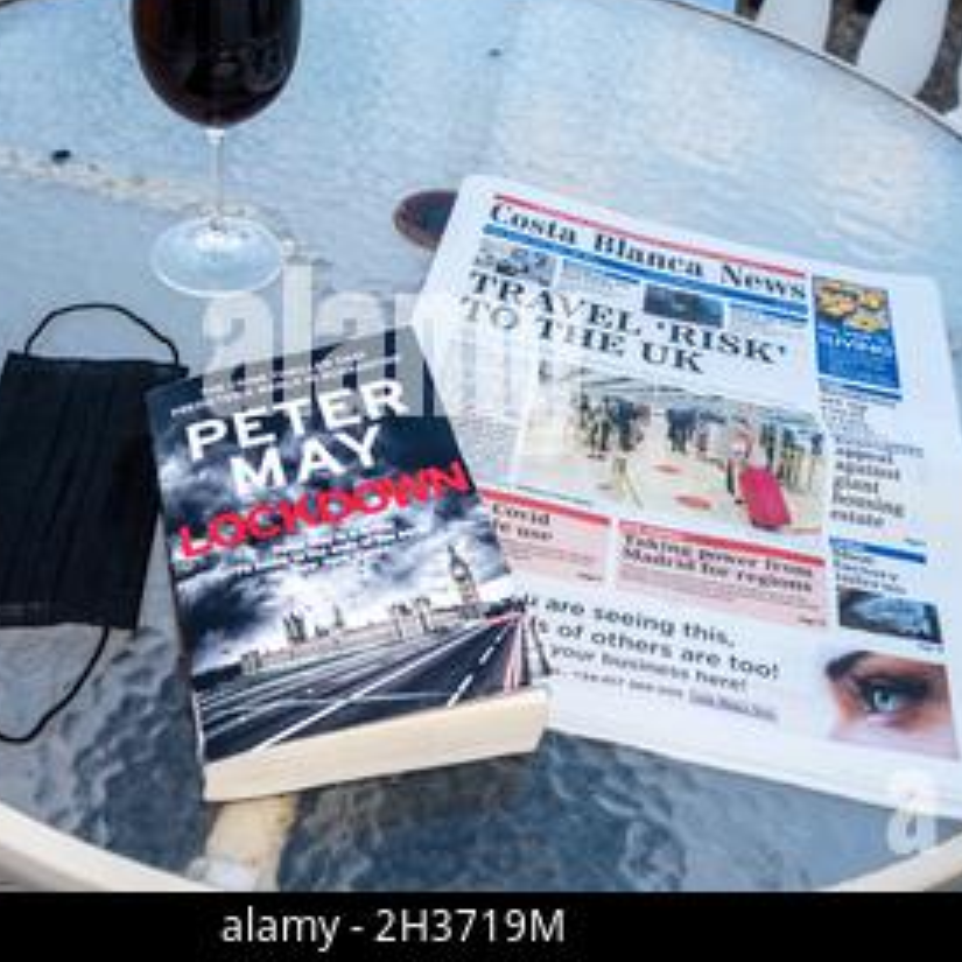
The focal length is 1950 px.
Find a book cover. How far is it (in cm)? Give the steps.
Location: (334, 564)
Endpoints: (278, 358), (390, 767)
Size in pixels = √((390 − 278)² + (767 − 358)²) = 424 px
Physical size ≈ 17.3 cm
Depth = focal length × physical size / size in pixels = 1950 × 17.3 / 424 = 79.6 cm
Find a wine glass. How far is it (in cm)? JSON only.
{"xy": [215, 50], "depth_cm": 89.8}
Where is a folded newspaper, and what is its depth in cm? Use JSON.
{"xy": [732, 501], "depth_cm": 87.9}
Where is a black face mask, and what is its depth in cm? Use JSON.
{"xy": [50, 508], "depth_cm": 83.9}
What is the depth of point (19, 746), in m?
0.773
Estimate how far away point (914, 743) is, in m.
0.784
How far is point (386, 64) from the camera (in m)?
1.205
